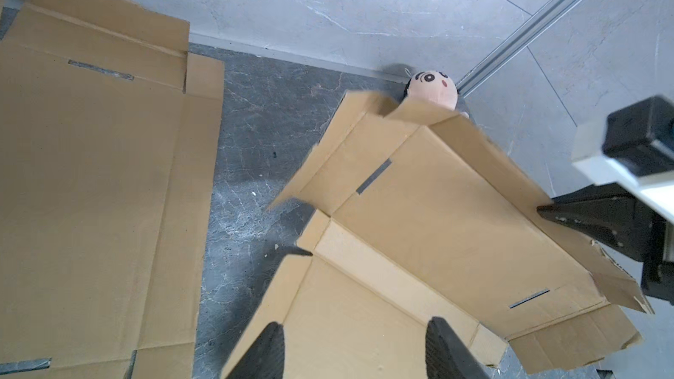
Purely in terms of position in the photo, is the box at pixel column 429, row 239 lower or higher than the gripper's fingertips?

higher

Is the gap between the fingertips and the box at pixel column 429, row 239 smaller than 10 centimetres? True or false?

false

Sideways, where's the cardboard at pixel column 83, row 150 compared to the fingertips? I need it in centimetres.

26.8 centimetres left

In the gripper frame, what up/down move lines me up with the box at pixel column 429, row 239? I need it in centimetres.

13.2 centimetres down

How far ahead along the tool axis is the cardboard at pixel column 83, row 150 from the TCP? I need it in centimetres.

20.6 centimetres

